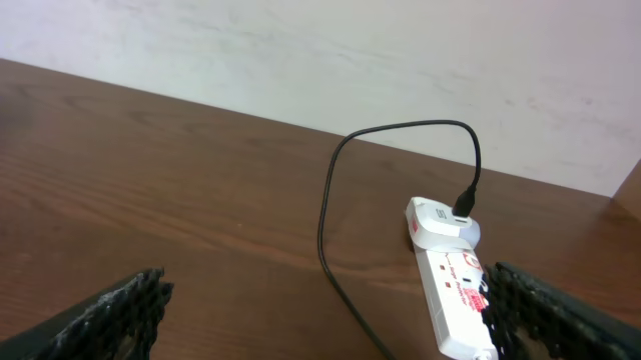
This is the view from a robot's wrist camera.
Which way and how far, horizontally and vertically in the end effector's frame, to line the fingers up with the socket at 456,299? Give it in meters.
Move the gripper 0.126 m right and 0.152 m down.
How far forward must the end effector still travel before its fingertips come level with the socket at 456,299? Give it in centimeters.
Roughly 15.2 cm ahead of the tips.
